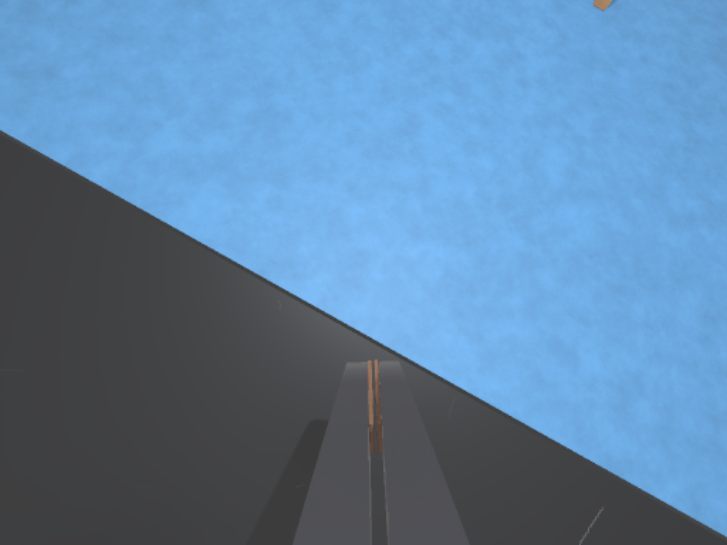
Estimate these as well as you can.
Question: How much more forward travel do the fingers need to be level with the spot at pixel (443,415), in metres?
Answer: 0.015 metres or so.

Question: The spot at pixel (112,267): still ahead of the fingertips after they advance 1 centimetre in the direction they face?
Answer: yes

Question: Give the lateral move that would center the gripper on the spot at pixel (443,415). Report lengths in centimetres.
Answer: From here, 2.5 centimetres right.

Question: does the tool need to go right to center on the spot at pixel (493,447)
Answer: yes

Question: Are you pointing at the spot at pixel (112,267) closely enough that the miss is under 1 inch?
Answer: no

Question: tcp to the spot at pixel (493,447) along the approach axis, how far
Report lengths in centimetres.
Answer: Around 1.1 centimetres to go.

